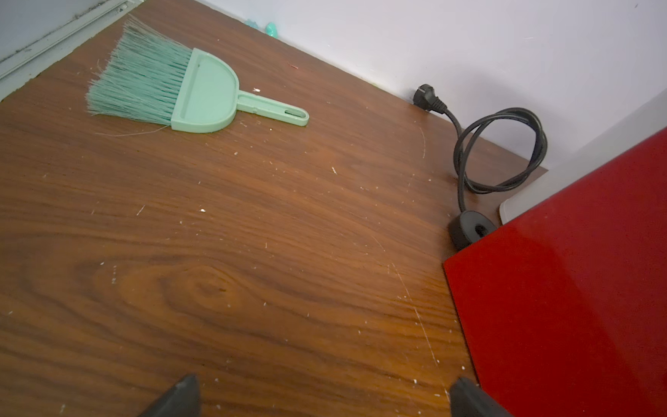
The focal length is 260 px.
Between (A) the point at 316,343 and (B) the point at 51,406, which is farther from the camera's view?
(A) the point at 316,343

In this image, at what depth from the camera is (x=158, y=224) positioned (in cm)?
18.2

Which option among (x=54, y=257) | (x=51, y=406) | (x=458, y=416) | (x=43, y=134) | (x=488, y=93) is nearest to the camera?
(x=458, y=416)

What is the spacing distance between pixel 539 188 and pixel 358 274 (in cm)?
27.5

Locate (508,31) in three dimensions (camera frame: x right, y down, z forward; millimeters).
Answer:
(257, -244, 410)

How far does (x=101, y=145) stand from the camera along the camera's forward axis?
0.655 feet

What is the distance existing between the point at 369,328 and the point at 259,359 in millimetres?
87

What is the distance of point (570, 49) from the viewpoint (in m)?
0.418

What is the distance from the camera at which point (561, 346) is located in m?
0.169

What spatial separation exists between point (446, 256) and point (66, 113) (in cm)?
37.0

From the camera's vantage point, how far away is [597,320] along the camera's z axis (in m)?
0.158

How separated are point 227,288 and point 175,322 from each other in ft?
0.119

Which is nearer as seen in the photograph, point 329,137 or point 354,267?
point 354,267

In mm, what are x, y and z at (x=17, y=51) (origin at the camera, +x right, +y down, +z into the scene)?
(-306, -142, 243)

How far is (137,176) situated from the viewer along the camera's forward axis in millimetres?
197

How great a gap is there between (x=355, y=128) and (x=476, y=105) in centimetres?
27.6

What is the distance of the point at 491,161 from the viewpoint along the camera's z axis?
1.473 feet

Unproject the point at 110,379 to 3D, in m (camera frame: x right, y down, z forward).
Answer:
(-0.120, 0.086, 0.126)

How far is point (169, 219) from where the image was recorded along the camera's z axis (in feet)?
0.615

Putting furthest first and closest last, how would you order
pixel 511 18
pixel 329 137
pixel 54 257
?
pixel 511 18
pixel 329 137
pixel 54 257

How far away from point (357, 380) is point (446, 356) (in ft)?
0.282

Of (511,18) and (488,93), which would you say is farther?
(488,93)

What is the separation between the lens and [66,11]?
0.298 meters
